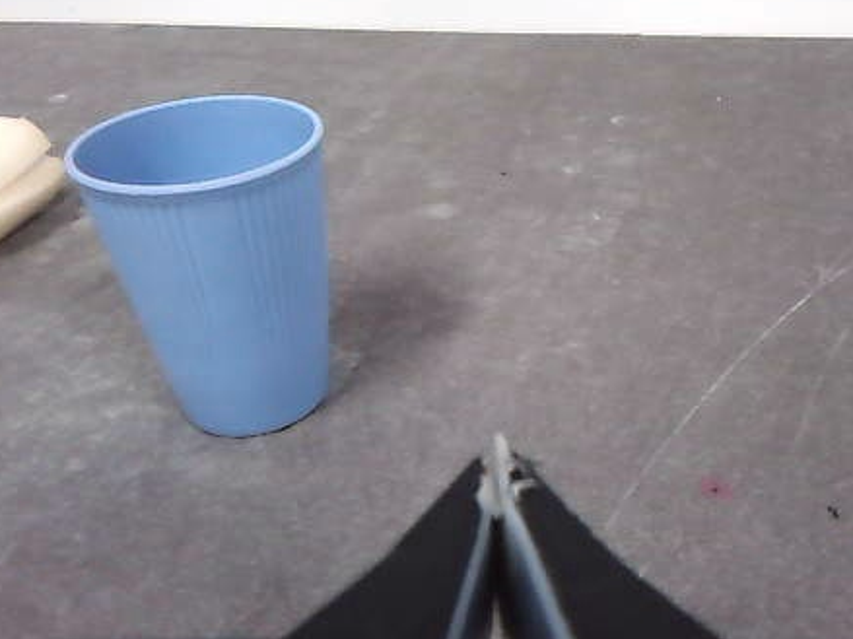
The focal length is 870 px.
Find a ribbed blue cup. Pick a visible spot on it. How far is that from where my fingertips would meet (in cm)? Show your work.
Where the fingertips would meet: pixel (498, 478), depth: about 13.4 cm
Ribbed blue cup: pixel (201, 191), depth: about 24.7 cm
Ahead = object depth - fingertip depth = 24.7 - 13.4 = 11.3 cm
Right of the fingertips: about -8.4 cm
Down from the fingertips: about -5.9 cm
Total distance = sqrt(ahead^2 + right^2 + down^2) = sqrt(11.3^2 + (-8.4)^2 + (-5.9)^2) = 15.3 cm
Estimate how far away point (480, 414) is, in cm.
33.4
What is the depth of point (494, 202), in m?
0.486
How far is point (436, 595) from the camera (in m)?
0.089
